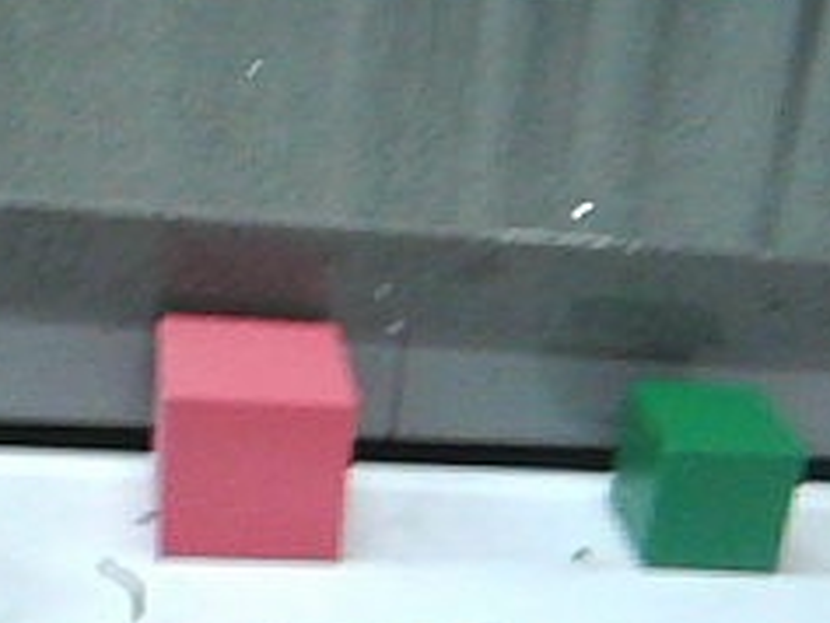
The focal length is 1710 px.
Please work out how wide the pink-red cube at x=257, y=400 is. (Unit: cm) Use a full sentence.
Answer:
Width-wise, the pink-red cube at x=257, y=400 comes in at 6.0 cm.
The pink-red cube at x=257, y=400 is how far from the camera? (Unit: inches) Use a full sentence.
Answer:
The camera is separated from the pink-red cube at x=257, y=400 by 20.5 in.
